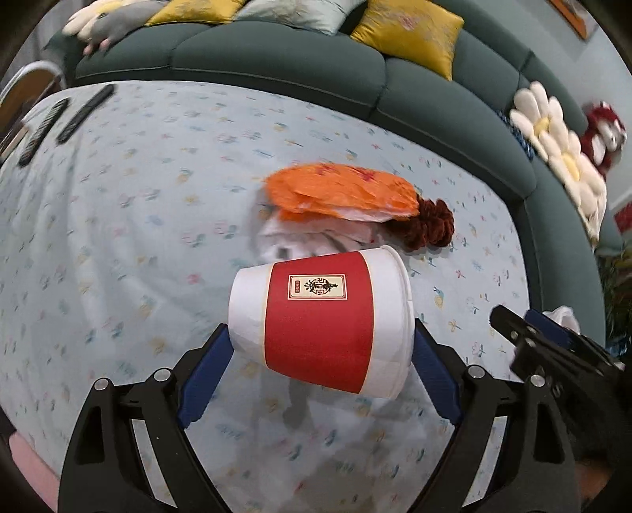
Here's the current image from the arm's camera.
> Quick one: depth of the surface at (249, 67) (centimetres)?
53.6
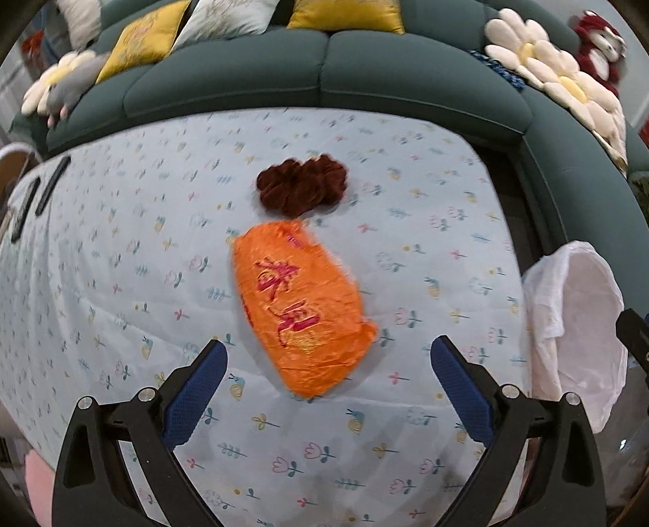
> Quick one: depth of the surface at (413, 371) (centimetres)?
18.8
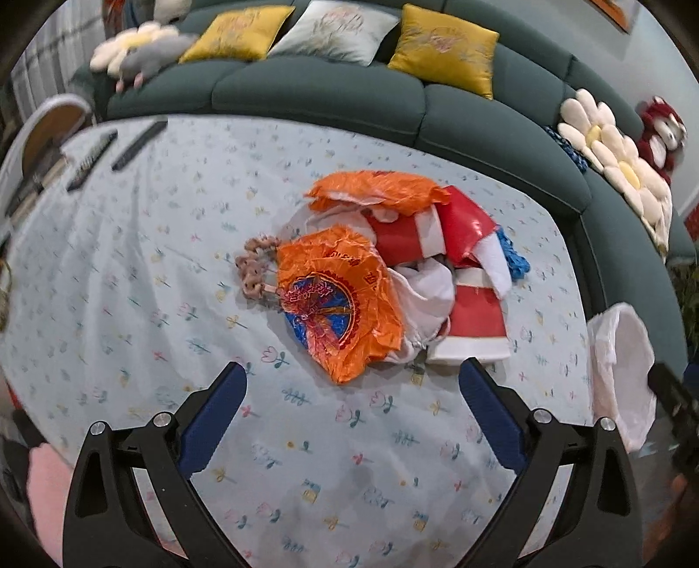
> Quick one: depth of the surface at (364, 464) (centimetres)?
18.0
